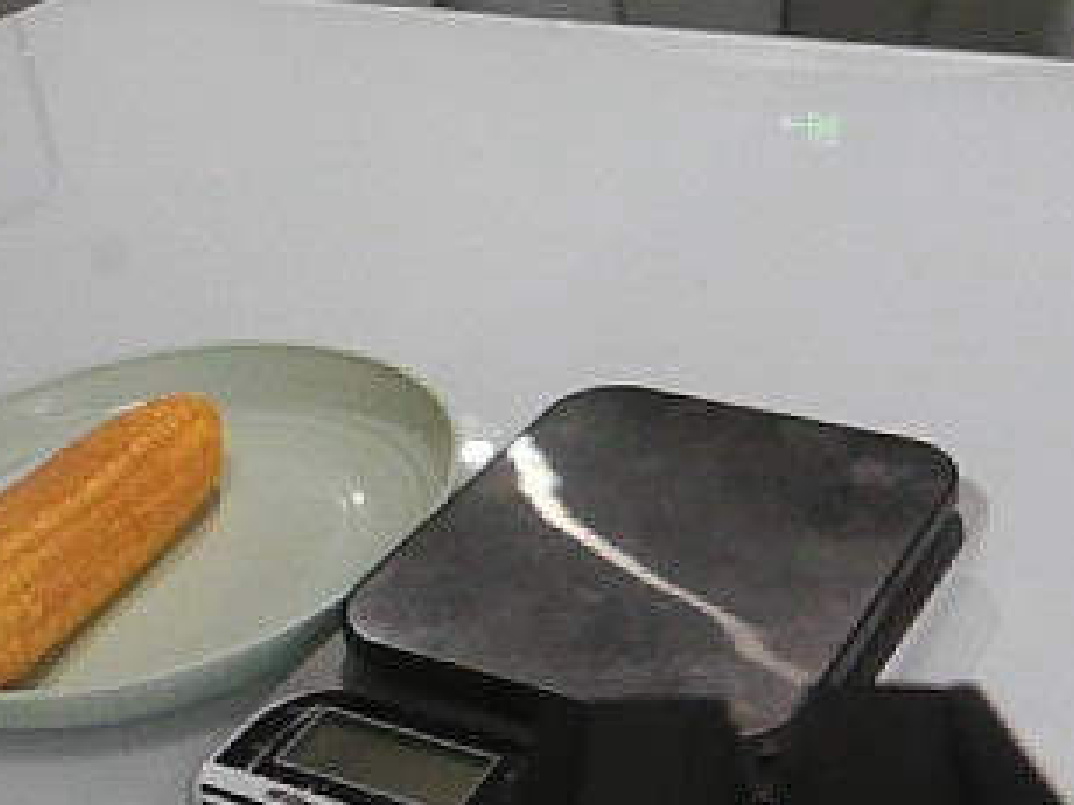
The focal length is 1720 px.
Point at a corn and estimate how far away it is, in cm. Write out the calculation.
Location: (1, 593)
Edge pixels: (8, 487), (107, 601)
Apparent size = sqrt((107 - 8)^2 + (601 - 487)^2) = 151 px
Actual size: about 4.4 cm
Distance = focal length * actual size / apparent size = 1720 * 4.4 / 151 = 50.1 cm
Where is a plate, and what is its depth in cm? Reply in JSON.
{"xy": [334, 442], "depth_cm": 59.7}
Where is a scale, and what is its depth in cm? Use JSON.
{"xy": [659, 547], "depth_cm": 47.5}
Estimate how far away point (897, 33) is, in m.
1.244
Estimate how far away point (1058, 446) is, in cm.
58.2
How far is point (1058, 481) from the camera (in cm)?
56.2
